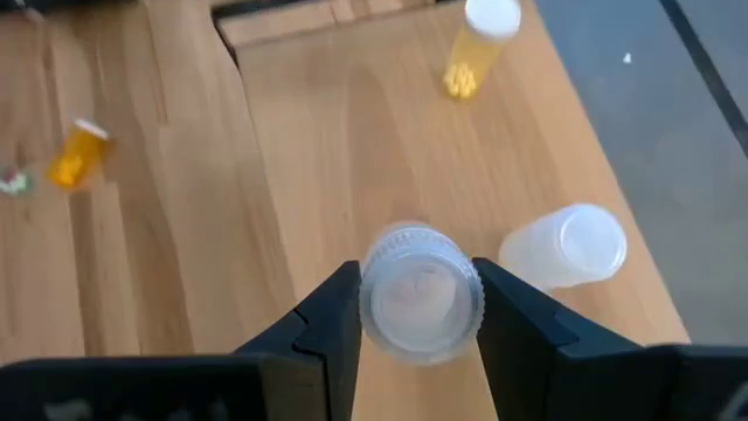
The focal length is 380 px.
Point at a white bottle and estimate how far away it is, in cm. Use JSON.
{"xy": [565, 252], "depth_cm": 15.2}
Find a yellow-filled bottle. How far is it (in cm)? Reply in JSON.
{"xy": [489, 28], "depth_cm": 17.2}
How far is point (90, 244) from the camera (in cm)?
34.0
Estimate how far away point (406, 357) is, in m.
0.093
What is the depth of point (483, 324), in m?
0.090
